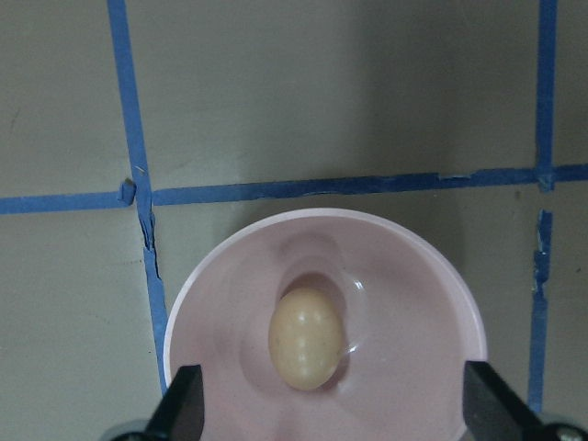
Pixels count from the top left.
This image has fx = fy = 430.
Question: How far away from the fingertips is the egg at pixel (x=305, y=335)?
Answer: ~70 millimetres

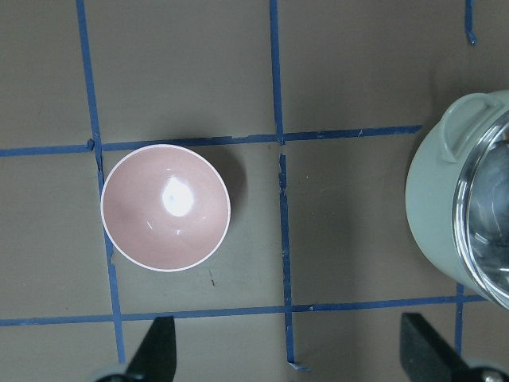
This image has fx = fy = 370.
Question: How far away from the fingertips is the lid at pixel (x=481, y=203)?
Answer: ~393 millimetres

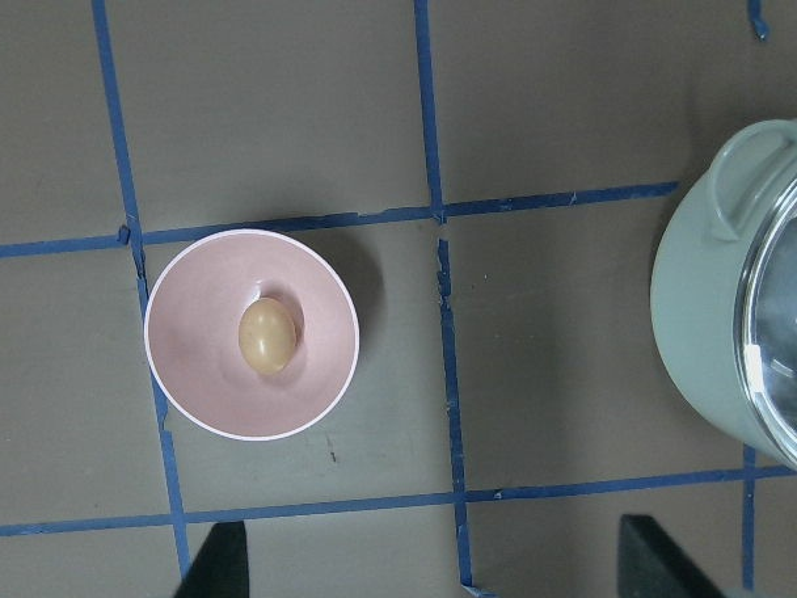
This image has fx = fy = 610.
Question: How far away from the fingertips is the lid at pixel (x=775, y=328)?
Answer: ~392 millimetres

